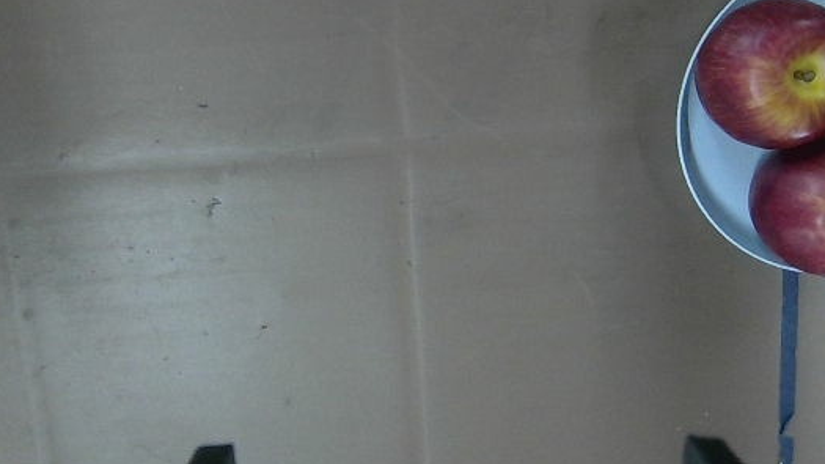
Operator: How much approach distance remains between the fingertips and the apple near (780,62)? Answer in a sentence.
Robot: The approach-axis offset between the TCP and the apple near (780,62) is 21.1 cm.
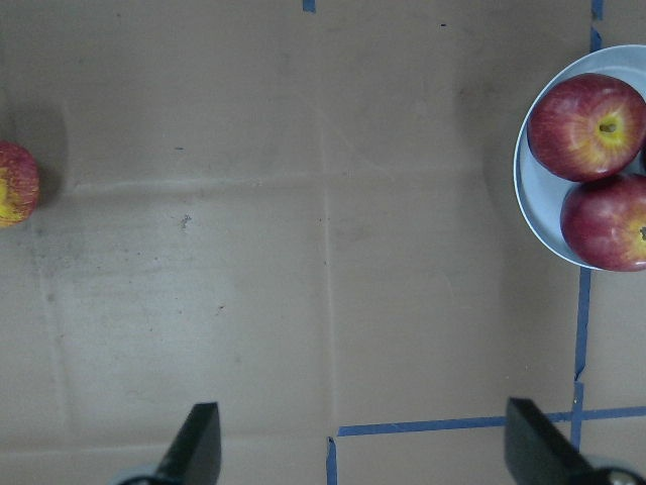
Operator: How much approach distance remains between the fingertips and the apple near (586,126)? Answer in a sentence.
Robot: The approach-axis offset between the TCP and the apple near (586,126) is 18.4 cm.
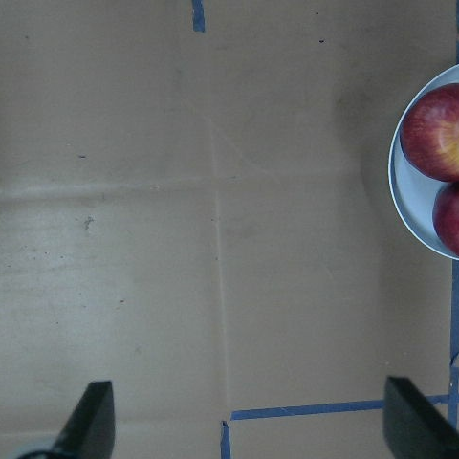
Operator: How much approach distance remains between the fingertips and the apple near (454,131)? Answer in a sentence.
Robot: The approach-axis offset between the TCP and the apple near (454,131) is 19.6 cm.
